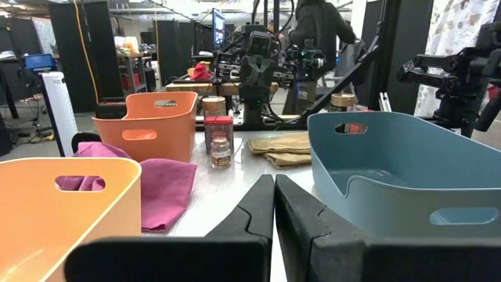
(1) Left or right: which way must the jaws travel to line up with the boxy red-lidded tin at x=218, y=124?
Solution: Left
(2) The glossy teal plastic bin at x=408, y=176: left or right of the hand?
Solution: Right
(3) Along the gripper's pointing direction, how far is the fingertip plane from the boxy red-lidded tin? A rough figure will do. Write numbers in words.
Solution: Forty centimetres
